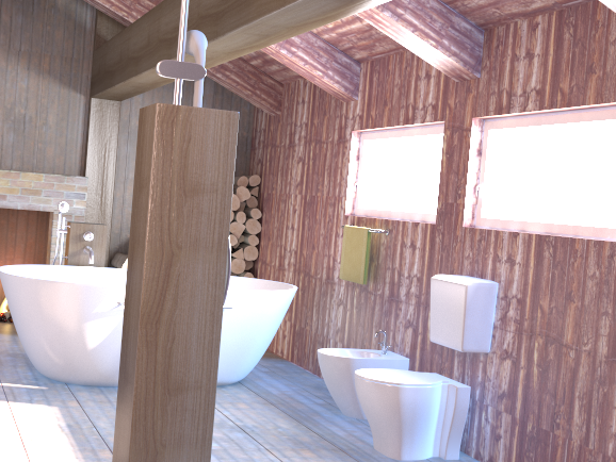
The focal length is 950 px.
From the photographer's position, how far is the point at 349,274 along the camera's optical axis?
20.4 feet

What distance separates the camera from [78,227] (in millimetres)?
6587

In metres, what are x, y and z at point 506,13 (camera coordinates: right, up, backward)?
(0.97, 1.08, -4.77)

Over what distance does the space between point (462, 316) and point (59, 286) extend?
230cm

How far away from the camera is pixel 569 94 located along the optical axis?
4378 millimetres

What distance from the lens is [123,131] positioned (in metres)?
8.16

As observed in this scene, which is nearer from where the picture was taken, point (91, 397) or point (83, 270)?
point (91, 397)

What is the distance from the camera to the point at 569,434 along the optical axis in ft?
13.8

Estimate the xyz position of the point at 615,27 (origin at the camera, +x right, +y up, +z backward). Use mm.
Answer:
(1292, 863, -4123)

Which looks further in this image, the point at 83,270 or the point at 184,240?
the point at 83,270

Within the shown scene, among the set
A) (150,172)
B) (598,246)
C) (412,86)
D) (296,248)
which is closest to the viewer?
(150,172)

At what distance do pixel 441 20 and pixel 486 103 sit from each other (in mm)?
490

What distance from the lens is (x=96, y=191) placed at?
8008 mm

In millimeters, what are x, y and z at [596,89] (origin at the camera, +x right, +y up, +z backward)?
(1239, 610, -4209)

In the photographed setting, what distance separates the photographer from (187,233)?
2811 millimetres

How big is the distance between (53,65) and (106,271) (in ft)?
7.46

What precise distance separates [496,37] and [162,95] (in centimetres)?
401

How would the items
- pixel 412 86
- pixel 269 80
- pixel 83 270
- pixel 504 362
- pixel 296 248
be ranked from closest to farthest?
pixel 504 362, pixel 412 86, pixel 83 270, pixel 296 248, pixel 269 80

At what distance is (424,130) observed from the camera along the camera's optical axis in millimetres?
5739

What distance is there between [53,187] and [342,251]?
2792 mm

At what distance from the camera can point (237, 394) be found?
19.3 ft

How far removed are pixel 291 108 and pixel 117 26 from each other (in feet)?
5.58
